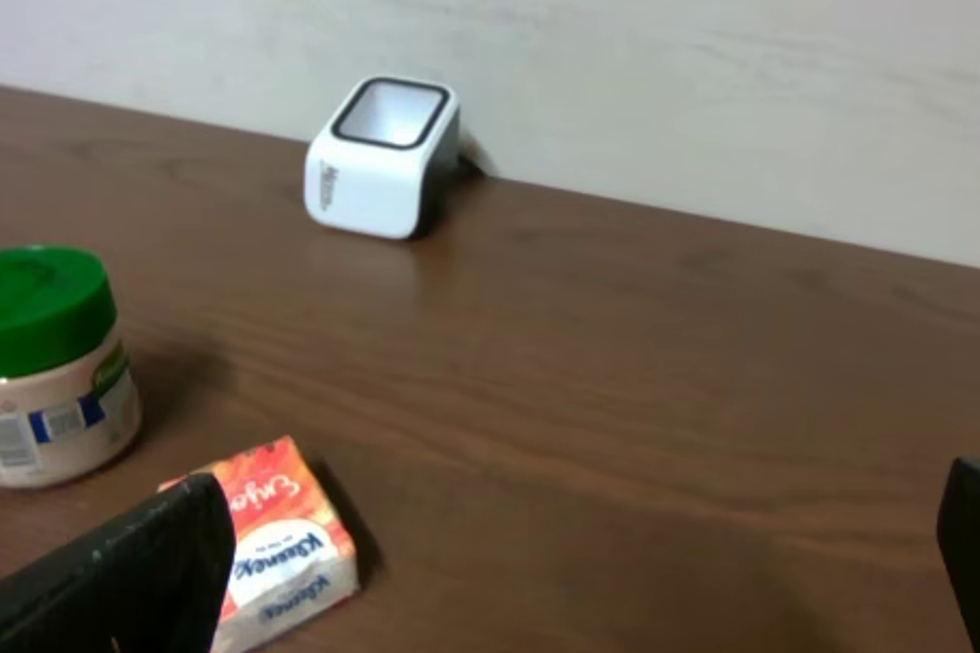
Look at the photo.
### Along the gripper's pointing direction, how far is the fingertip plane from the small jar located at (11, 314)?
Approximately 15.3 cm

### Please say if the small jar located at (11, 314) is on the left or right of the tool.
Left

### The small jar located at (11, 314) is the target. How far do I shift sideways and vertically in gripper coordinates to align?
Left: 20.9 cm; down: 4.7 cm

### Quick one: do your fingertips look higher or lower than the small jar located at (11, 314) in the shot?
Lower

